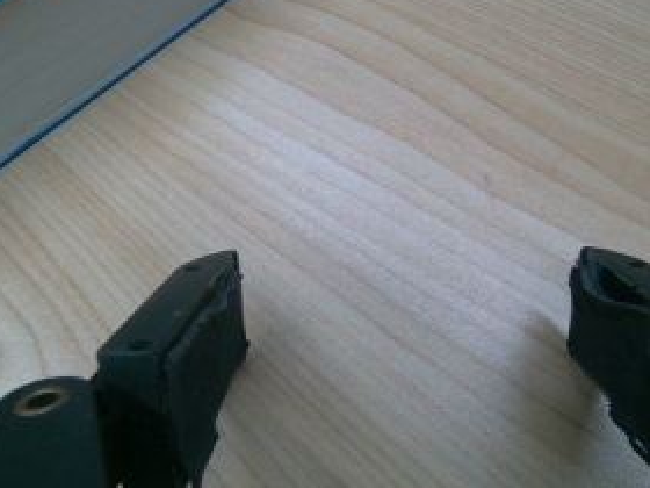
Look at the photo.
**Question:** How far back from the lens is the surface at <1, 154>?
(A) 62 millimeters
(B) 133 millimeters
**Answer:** B

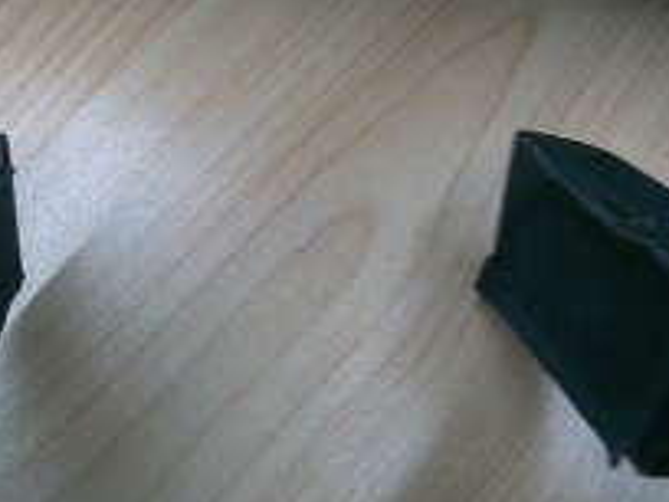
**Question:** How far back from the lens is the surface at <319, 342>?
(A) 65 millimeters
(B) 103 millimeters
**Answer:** B

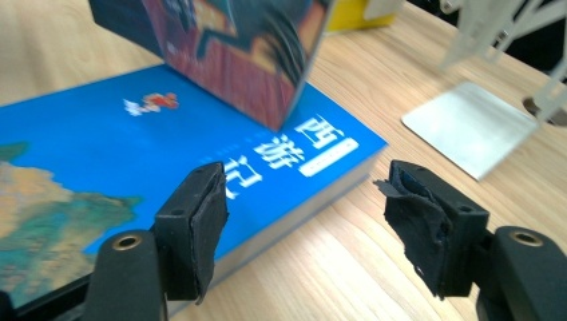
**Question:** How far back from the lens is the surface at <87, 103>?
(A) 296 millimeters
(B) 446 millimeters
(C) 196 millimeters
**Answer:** C

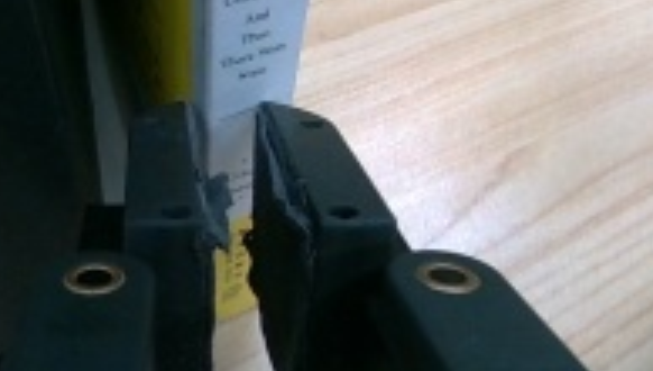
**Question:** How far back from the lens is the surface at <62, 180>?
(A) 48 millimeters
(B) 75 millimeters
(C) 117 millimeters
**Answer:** B

